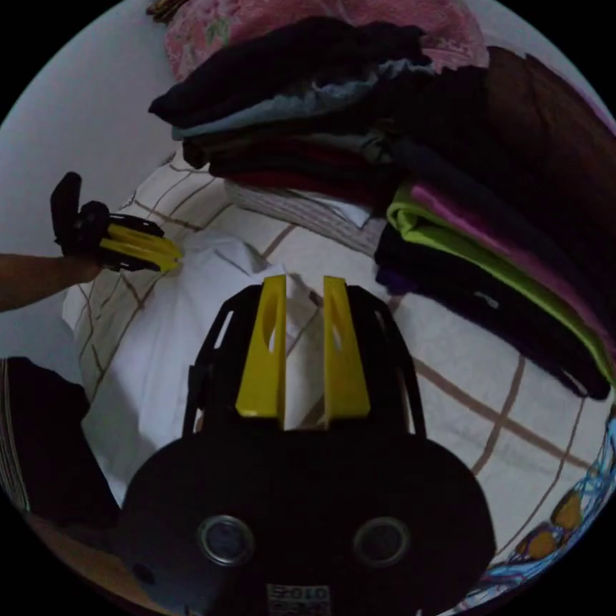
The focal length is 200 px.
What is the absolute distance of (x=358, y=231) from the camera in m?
0.28

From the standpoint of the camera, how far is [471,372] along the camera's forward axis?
20.9 centimetres

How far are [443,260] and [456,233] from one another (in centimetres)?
3.2

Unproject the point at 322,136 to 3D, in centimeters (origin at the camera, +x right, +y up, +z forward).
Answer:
(1.4, 17.4, 15.9)

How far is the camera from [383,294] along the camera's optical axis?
0.925 feet

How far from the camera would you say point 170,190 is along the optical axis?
0.68 m

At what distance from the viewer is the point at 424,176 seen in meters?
0.12

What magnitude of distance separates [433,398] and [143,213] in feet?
3.84

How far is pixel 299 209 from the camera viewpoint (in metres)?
0.32

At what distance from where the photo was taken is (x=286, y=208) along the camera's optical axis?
0.34 m

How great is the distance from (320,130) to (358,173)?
0.06m

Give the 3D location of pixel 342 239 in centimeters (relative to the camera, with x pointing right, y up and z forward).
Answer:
(5.5, 11.0, 30.9)

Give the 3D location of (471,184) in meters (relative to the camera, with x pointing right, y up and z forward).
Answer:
(0.115, 0.086, 0.096)

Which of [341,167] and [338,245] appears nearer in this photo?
[341,167]

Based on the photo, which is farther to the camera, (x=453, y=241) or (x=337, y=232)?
(x=337, y=232)

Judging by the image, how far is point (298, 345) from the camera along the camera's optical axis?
28.6 centimetres

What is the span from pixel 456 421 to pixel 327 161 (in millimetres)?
357

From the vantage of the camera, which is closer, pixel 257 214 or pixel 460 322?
pixel 460 322

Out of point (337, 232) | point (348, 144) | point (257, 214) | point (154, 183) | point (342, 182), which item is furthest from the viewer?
point (154, 183)

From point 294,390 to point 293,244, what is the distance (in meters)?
0.25

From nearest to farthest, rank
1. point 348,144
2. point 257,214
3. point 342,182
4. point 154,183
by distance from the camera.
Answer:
1. point 348,144
2. point 342,182
3. point 257,214
4. point 154,183

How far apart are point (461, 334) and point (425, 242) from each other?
5.74 inches

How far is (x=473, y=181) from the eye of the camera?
9.4cm
